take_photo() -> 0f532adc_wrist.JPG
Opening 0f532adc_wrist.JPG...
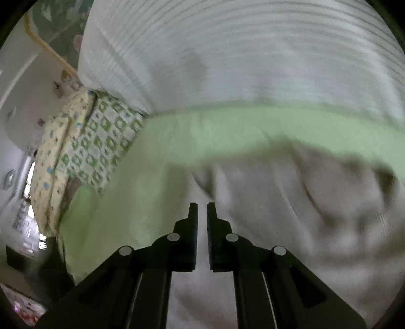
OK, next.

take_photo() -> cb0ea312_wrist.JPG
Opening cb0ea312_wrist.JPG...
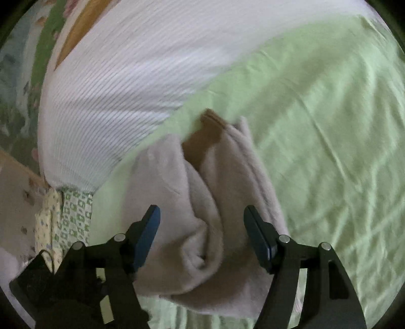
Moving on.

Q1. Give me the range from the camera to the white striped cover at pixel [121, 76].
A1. about 25.1 centimeters

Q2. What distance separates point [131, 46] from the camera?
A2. about 21.3 centimeters

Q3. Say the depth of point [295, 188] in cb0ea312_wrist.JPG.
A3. about 14.7 centimeters

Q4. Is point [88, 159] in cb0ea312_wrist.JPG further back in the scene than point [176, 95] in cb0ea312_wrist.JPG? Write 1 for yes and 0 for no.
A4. 1

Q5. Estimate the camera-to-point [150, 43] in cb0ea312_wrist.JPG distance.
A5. about 21.4 centimeters

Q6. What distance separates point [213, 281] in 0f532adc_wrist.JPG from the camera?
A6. about 14.4 centimeters

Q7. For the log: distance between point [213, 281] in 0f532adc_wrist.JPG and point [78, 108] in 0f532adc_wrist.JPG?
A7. about 68.1 centimeters

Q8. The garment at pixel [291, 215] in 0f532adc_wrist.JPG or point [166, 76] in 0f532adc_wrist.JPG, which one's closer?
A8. the garment at pixel [291, 215] in 0f532adc_wrist.JPG

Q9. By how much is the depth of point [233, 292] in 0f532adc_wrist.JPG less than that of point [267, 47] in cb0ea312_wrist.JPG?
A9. 9.0 centimeters

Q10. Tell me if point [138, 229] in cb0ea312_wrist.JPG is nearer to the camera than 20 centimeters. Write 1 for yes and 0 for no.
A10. 1

